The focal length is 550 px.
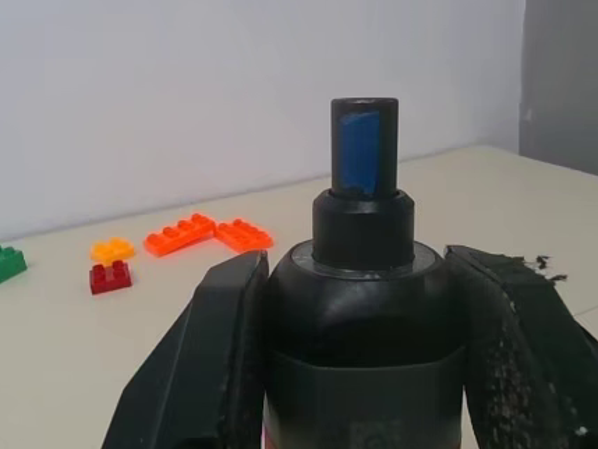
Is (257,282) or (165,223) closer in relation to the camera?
(257,282)

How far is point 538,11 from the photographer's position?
0.71m

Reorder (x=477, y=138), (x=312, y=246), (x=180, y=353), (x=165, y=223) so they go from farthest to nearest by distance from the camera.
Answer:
(x=477, y=138)
(x=165, y=223)
(x=312, y=246)
(x=180, y=353)

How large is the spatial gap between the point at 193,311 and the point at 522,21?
79.1 cm

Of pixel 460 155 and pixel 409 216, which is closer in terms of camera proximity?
pixel 409 216

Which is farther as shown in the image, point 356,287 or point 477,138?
point 477,138

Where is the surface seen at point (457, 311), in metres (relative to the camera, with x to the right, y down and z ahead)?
(0.024, 0.013, 0.084)

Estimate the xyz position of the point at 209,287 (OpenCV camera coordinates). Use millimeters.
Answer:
(-13, 9, 81)

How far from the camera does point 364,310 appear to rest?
0.08 metres

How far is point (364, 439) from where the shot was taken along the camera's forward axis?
8.1cm

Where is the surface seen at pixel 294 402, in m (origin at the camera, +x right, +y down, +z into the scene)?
(-0.001, 0.027, 0.085)

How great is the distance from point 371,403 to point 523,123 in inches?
30.57

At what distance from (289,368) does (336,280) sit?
0.01 meters

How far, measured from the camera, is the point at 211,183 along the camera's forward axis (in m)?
0.65

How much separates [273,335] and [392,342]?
1.9 centimetres

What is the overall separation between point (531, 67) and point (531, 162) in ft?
0.49

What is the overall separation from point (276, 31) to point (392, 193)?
57.4 centimetres

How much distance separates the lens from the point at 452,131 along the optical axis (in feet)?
2.47

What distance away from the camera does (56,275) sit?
0.48m

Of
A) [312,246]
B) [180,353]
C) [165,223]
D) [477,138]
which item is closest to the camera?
[180,353]

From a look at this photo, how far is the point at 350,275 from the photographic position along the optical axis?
85mm

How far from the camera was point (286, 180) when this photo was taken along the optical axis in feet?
2.23

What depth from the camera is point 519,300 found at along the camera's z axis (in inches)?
2.80
